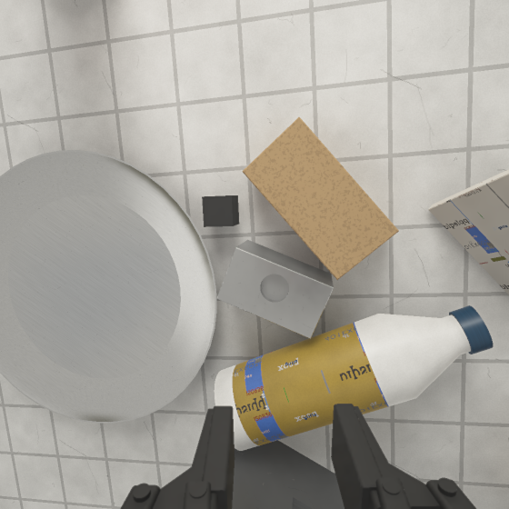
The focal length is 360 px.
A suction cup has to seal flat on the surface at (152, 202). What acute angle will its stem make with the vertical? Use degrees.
20
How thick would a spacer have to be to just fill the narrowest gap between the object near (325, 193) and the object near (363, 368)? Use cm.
4
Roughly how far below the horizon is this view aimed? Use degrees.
77
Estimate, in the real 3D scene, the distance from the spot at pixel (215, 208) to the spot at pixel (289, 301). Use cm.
9
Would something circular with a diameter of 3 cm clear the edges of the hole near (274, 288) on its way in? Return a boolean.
false
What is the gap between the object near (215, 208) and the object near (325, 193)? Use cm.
2
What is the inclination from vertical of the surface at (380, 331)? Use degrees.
30
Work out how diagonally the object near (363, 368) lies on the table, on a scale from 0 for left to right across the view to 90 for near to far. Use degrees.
25
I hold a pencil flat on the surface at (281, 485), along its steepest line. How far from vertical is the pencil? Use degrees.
0
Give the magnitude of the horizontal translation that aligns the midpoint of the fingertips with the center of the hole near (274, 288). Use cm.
3
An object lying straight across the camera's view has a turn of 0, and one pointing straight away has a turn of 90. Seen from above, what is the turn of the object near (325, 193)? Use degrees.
48
